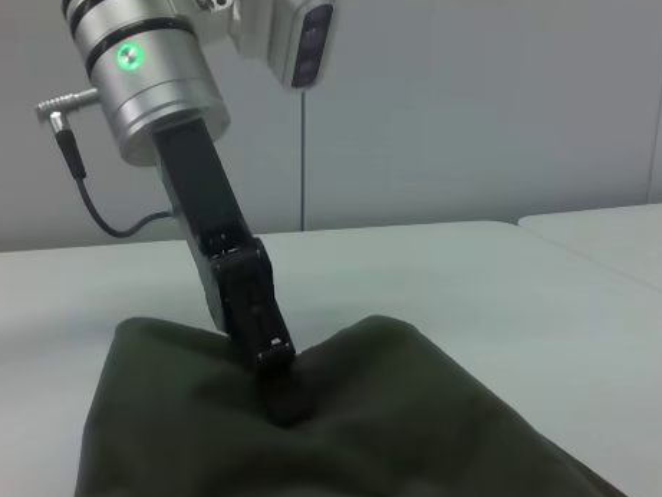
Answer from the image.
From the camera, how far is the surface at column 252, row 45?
It's roughly 18.9 in from the lens.
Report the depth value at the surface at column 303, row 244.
The camera is 30.4 in from the surface at column 303, row 244.
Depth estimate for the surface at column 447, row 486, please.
It's roughly 14.0 in from the lens.
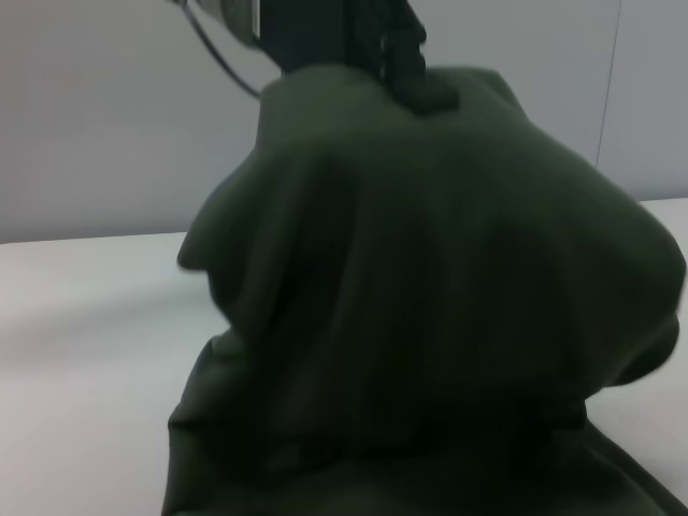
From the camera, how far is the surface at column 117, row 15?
It's roughly 27.0 in from the lens.
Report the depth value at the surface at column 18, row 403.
The camera is 15.7 in from the surface at column 18, row 403.
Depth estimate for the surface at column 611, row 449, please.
It's roughly 13.8 in from the lens.
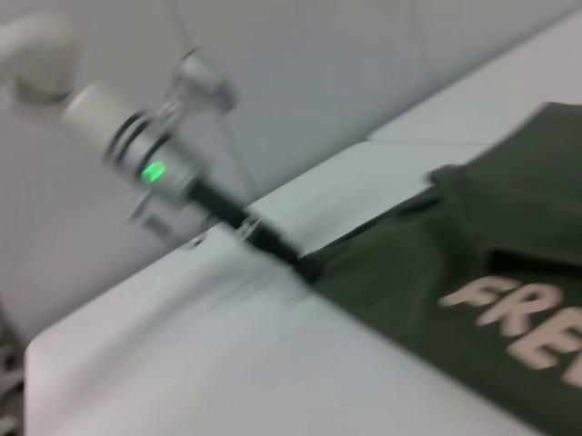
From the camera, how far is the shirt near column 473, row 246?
It's roughly 18.6 in from the lens.
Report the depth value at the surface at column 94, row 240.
The camera is 32.4 in from the surface at column 94, row 240.
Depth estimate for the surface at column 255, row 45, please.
It's roughly 34.3 in from the lens.
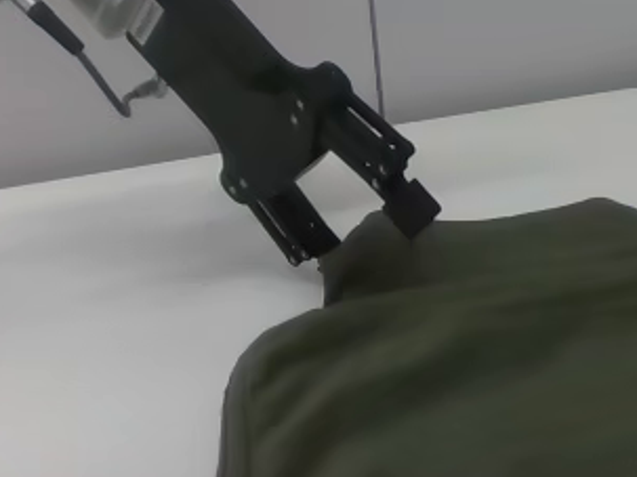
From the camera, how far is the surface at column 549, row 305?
It's roughly 20.0 in from the lens.
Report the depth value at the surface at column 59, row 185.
The camera is 31.1 in from the surface at column 59, row 185.
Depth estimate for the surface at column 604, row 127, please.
It's roughly 31.3 in from the lens.
